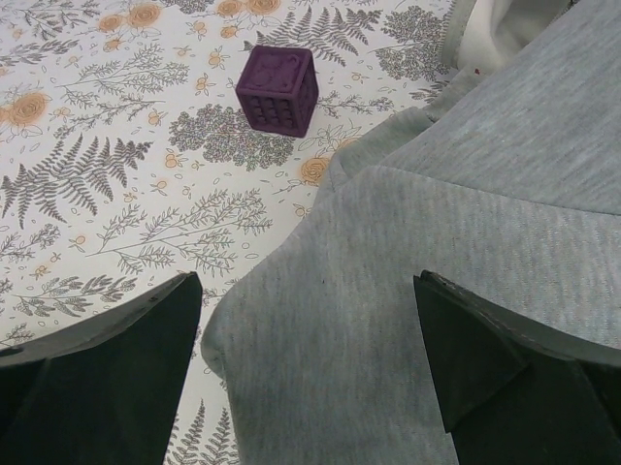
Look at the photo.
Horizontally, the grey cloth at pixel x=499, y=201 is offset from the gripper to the right.
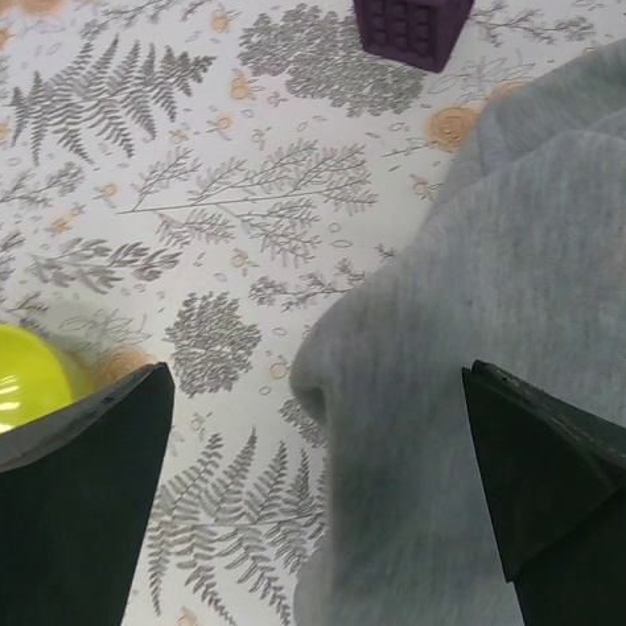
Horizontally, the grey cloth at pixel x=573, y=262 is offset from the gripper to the right.
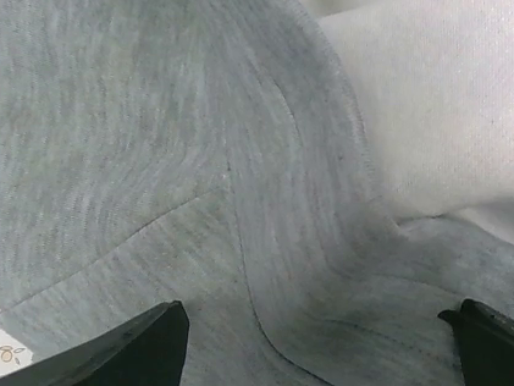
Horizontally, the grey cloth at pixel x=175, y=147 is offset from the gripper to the left.
